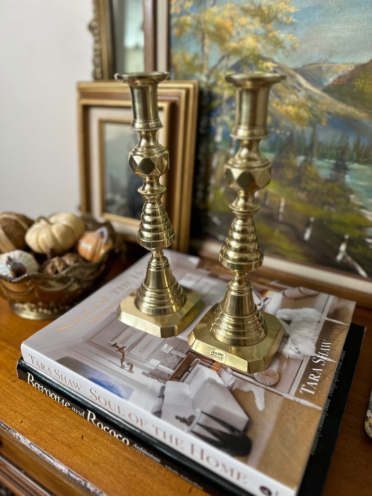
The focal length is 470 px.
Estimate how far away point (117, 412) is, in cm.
38.9
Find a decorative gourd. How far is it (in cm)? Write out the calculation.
Position in the image: (54, 233)
Endpoints: (26, 242), (83, 224)
Apparent span = sqrt((83 - 26)**2 + (242 - 224)**2) = 60 px
Actual span ~ 6.9 cm
Distance from the camera = focal length * actual span / apparent span = 470 * 6.9 / 60 = 54.0 cm
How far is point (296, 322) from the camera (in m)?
0.457
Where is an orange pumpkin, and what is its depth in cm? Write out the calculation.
Position in the image: (94, 244)
Endpoints: (80, 255), (108, 232)
Apparent span = sqrt((108 - 80)**2 + (255 - 232)**2) = 36 px
Actual span ~ 4.2 cm
Distance from the camera = focal length * actual span / apparent span = 470 * 4.2 / 36 = 54.8 cm
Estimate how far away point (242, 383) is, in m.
0.396
